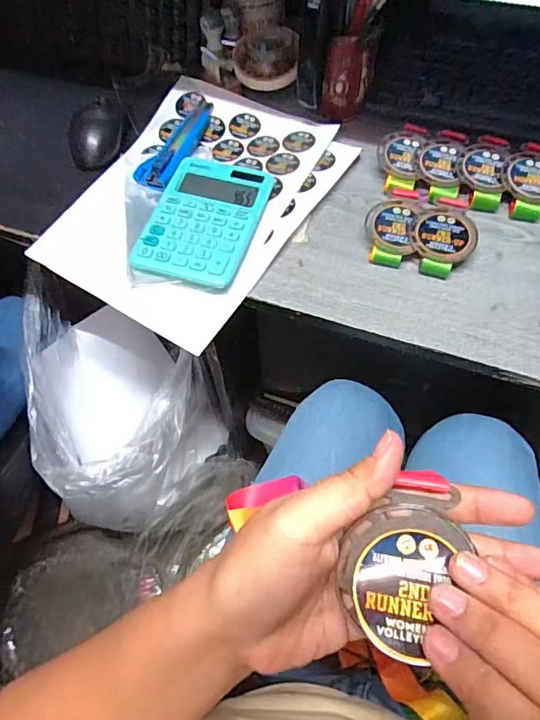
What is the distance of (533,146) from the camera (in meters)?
0.50

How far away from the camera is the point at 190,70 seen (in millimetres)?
605

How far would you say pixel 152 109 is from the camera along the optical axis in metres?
0.58

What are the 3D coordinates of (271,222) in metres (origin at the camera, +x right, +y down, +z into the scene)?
(0.002, -0.137, 0.488)

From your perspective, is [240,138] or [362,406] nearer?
[362,406]

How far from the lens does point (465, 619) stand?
0.18 meters

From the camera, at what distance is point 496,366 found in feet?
1.36

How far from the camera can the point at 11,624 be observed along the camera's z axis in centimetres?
59.2

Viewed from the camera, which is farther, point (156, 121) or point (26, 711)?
point (156, 121)

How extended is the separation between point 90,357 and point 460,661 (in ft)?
2.16

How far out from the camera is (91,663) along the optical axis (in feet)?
0.82

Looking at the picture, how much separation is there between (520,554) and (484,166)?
42.0cm

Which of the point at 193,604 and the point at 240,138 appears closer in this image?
the point at 193,604

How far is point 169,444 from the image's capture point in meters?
0.65

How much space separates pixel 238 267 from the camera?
1.525ft

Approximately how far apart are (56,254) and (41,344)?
21.6 cm

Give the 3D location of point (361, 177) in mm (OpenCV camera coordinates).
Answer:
(99, -197, 527)

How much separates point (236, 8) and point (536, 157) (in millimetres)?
394

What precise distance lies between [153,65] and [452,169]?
0.39 metres

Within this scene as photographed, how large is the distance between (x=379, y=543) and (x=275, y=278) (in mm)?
301

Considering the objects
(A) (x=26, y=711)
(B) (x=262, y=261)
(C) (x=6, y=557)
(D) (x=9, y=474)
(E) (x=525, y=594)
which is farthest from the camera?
(C) (x=6, y=557)

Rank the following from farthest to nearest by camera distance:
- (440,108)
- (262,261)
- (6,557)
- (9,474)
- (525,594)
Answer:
(6,557)
(9,474)
(440,108)
(262,261)
(525,594)

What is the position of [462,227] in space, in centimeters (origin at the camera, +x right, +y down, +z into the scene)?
(18.2, -12.5, 46.1)
